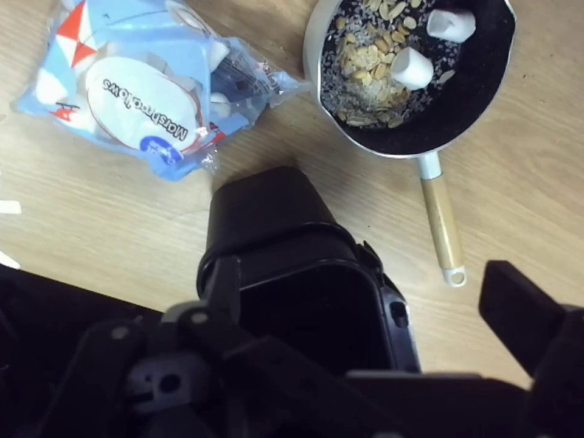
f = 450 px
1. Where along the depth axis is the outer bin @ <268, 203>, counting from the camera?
368mm.
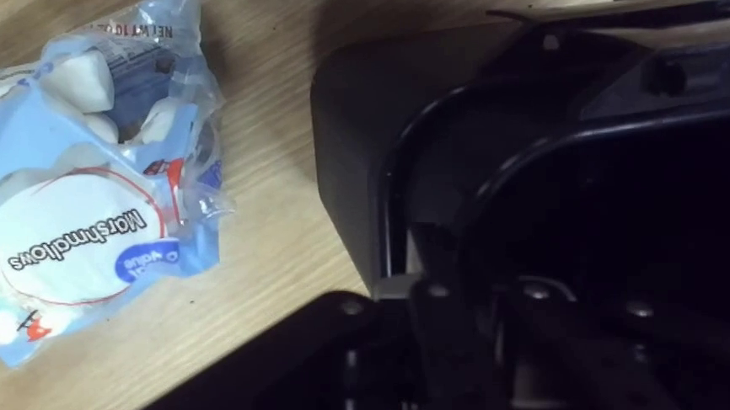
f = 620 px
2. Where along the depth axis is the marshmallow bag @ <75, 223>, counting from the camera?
280mm.
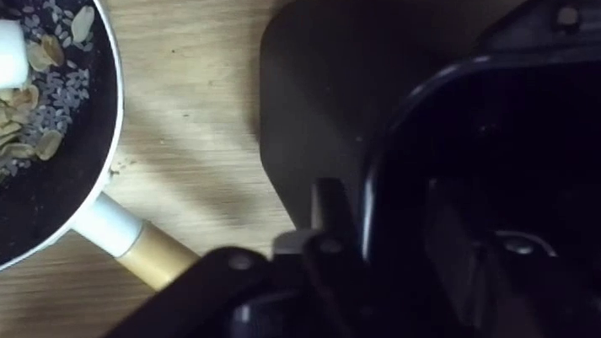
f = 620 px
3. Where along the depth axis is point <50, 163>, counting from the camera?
302mm.
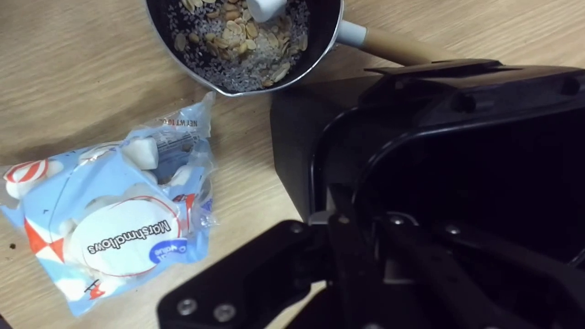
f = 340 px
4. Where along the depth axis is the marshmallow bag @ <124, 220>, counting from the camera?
275mm.
